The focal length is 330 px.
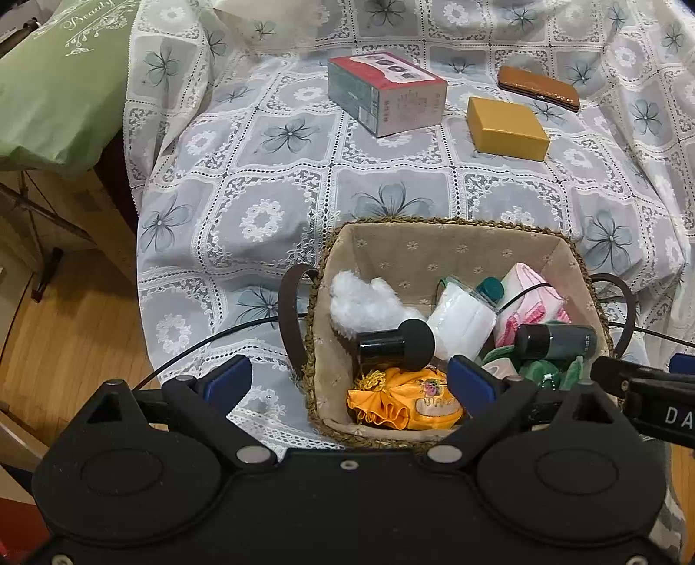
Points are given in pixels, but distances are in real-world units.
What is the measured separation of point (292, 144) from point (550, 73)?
495 mm

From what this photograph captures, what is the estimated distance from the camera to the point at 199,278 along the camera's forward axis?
1.043ft

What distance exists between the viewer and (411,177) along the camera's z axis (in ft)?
0.97

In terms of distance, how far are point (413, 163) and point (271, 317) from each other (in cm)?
21.0

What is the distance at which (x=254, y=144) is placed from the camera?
0.35 meters

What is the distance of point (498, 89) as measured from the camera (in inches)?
16.76

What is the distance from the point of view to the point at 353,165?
31.9 centimetres

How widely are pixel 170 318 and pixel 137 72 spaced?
1.073 feet

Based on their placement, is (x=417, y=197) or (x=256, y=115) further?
(x=256, y=115)

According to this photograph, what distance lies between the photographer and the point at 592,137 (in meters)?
0.33

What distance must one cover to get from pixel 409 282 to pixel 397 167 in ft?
0.38

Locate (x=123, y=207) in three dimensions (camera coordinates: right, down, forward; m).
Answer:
(-0.364, -0.121, 0.420)

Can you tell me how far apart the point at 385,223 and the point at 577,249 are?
205 millimetres

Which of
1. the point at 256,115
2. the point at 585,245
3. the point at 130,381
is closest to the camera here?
the point at 585,245

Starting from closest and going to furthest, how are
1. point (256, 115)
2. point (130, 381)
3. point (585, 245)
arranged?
point (585, 245), point (256, 115), point (130, 381)

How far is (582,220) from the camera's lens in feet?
0.88

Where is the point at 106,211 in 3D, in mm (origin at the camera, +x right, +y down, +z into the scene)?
(-427, -127, 443)

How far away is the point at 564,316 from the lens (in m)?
0.23

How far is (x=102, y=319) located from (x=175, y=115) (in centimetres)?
93.3

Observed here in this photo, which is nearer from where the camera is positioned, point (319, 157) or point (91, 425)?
point (91, 425)

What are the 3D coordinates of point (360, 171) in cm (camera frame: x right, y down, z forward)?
(1.1, -11.2, 31.2)

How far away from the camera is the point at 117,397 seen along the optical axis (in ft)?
0.24
